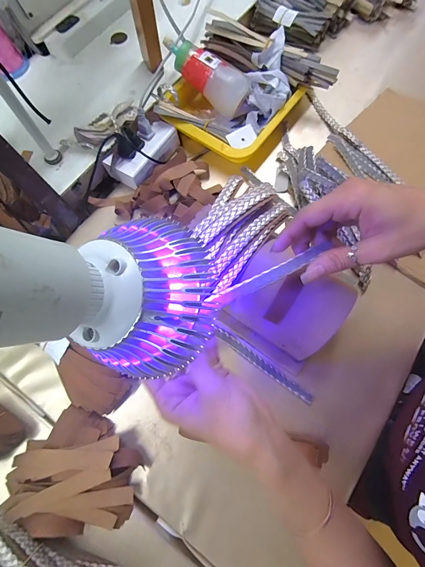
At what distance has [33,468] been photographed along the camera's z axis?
0.317 meters

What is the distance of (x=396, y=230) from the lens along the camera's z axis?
0.202 m

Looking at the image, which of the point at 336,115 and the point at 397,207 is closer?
the point at 397,207

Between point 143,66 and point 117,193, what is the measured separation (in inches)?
9.93

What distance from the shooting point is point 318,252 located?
0.246m

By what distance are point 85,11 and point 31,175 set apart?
0.433m

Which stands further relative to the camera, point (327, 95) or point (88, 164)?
point (327, 95)

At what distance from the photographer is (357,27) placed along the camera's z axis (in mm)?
546

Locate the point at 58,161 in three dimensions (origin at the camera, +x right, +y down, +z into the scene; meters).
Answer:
(-0.255, -0.202, 0.452)

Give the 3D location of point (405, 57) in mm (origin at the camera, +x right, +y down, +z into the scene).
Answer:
(385, -452, 545)

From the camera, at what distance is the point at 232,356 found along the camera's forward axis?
38.0 centimetres

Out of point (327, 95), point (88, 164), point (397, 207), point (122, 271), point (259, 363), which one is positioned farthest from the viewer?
point (327, 95)

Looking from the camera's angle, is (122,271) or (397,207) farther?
(397,207)

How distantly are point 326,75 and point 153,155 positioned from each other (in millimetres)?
308

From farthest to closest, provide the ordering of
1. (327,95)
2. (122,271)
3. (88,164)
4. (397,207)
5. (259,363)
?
(327,95) > (88,164) > (259,363) > (397,207) > (122,271)

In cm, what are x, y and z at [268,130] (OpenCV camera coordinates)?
(9.4, -25.4, 45.3)

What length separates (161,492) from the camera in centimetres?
33.3

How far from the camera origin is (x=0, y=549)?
0.950 feet

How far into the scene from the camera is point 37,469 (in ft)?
1.041

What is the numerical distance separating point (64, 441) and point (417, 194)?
443mm

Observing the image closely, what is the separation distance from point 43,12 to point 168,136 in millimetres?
362

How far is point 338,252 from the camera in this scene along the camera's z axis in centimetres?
22.6

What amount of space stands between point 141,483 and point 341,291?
1.097 ft
